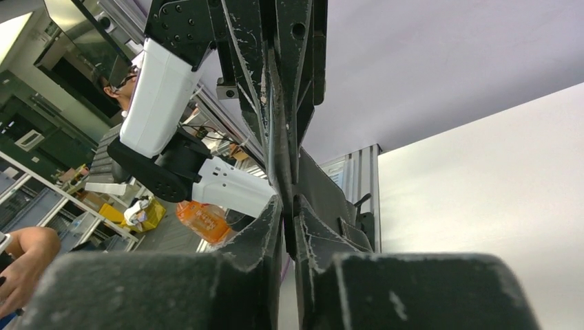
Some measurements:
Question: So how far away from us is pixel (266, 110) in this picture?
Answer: 6.2 in

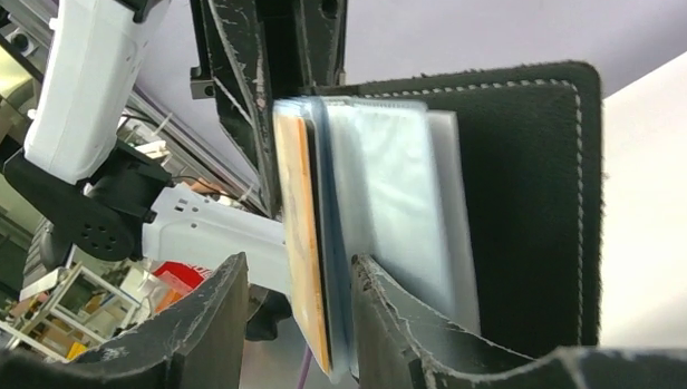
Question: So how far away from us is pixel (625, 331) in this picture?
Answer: 15.7 in

